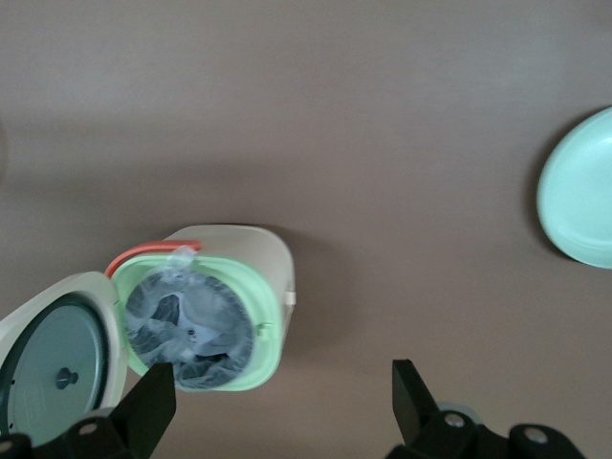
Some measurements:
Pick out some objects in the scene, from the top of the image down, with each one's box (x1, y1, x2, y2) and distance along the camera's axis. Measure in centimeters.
turquoise plate: [537, 108, 612, 269]; 44.6 cm
white trash can: [0, 225, 295, 445]; 36.1 cm
gray plastic bag: [125, 248, 253, 390]; 36.8 cm

